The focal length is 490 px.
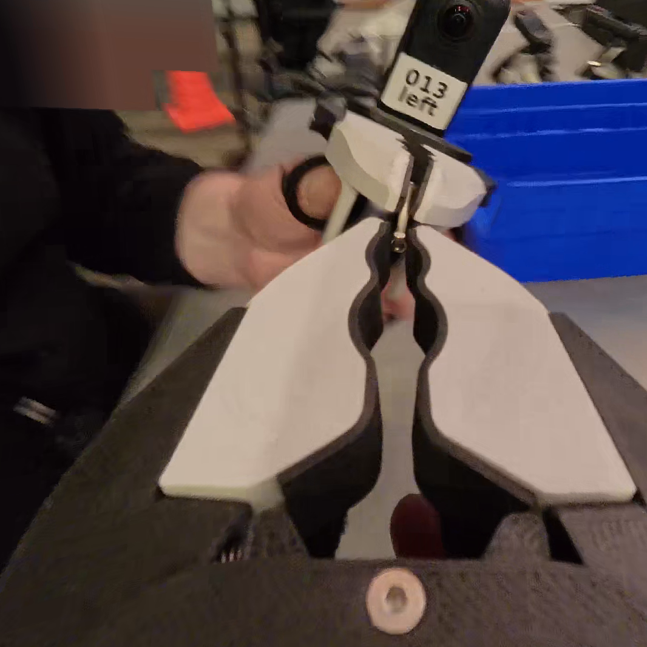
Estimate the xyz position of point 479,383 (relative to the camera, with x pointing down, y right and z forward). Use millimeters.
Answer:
(9, 26, 79)

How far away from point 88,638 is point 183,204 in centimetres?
30.1

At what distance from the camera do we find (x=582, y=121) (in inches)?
18.26

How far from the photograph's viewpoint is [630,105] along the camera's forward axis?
1.468ft

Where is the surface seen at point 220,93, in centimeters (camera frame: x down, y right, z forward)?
(-150.5, -64.4, 312.1)

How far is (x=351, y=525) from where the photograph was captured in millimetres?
271

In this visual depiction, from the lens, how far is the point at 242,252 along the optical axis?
11.53 inches

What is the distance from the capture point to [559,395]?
75mm

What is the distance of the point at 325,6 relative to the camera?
205.9cm

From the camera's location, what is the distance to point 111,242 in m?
0.361

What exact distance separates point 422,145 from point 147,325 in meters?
0.275

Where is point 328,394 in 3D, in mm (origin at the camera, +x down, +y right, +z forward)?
(11, 2, 81)

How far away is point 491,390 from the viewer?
0.254ft

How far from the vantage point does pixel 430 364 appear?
0.274 ft
